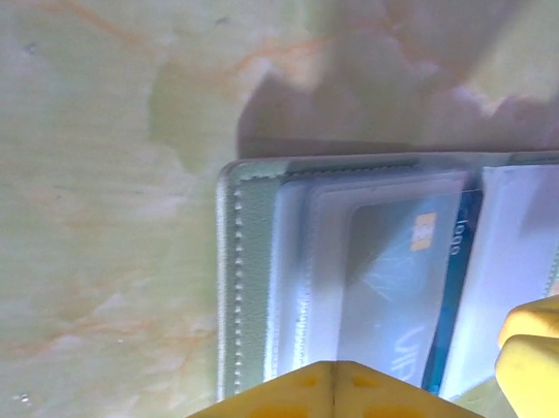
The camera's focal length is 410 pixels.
The sleeved blue card at pixel (397, 283) — how far ahead of the fingertips along the approach axis? Tell me briefly.
Answer:
About 24mm.
Before approaching the card holder at pixel (247, 272), how far must I move horizontally and vertically to be lined up? Tell me briefly.
Answer:
Shift it 20mm to the left and 19mm up.
What left/right and up/down correction puts the sleeved blue card at pixel (397, 283) dead ahead of the jaws? Tell me briefly.
Answer:
Shift 17mm to the right and 4mm up.
Tell me how much farther the gripper must advance to line up with the card holder at pixel (247, 272). Tell me briefly.
Answer:
That'd be 7mm.
